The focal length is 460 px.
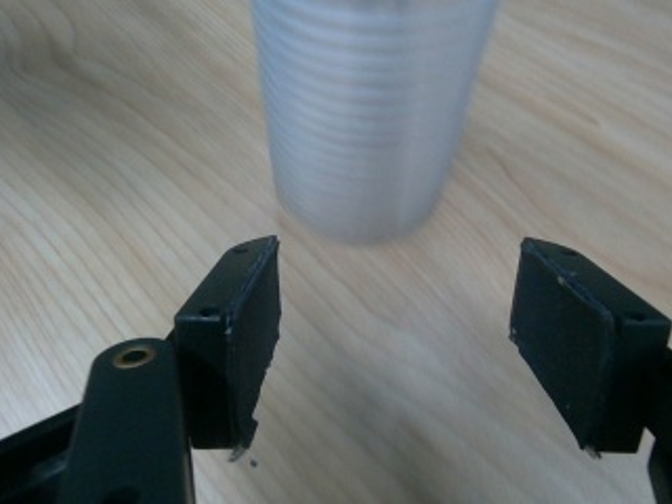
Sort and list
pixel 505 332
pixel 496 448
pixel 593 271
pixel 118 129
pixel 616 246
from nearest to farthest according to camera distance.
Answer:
pixel 593 271, pixel 496 448, pixel 505 332, pixel 616 246, pixel 118 129

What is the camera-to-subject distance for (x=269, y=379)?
5.84 inches

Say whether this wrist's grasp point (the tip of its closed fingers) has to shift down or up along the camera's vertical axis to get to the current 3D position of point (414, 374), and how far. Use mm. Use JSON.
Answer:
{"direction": "down", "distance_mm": 34}

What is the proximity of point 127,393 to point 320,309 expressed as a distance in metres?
0.104

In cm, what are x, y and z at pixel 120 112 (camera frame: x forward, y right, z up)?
(21.6, -10.0, 6.5)

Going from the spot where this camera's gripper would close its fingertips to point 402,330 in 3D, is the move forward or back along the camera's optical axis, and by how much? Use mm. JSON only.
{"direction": "forward", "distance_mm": 47}

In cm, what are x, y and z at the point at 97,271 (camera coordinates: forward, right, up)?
(16.8, -8.6, -0.7)

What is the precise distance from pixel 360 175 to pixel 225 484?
0.100 m

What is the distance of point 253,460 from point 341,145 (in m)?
0.097

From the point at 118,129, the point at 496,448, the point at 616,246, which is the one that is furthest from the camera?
the point at 118,129

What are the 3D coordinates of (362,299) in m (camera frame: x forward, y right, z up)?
(0.165, 0.010, -0.017)

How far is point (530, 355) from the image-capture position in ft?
0.310

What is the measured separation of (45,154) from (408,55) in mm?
168

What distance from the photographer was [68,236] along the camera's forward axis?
0.177 meters

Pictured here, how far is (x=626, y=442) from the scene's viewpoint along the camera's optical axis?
7.3cm

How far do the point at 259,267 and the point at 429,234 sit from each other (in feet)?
0.352

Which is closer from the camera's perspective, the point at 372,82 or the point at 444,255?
the point at 372,82

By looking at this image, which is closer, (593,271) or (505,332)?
(593,271)

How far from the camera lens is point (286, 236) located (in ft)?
0.589

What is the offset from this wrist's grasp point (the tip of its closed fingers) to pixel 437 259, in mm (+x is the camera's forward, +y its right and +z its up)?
(63, 27, 4)

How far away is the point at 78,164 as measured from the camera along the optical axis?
7.75 inches

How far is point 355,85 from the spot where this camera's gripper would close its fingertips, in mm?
50

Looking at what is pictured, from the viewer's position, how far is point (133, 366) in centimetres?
6.7

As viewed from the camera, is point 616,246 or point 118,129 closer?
point 616,246

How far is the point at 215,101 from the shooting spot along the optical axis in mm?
222

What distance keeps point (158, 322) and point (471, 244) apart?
0.393 ft

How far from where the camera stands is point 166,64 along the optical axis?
236 mm
